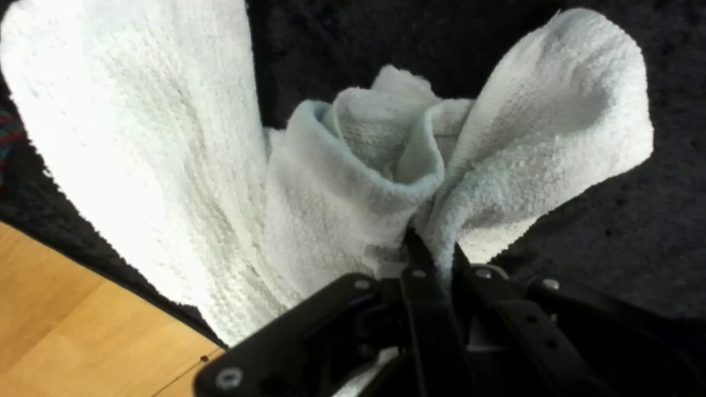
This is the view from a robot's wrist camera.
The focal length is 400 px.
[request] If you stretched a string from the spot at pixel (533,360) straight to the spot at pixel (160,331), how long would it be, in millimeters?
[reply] Close to 237 millimeters.
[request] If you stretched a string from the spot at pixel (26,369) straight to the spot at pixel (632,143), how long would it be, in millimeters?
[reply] Close to 369 millimeters.
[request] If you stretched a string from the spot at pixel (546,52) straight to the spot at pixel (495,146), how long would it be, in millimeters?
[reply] Close to 36 millimeters.
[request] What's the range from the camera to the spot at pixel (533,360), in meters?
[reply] Roughly 0.08 meters from the viewpoint.
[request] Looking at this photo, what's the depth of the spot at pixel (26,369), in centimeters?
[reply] Its depth is about 27 centimeters.
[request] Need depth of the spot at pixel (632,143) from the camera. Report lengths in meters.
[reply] About 0.14 meters from the camera.
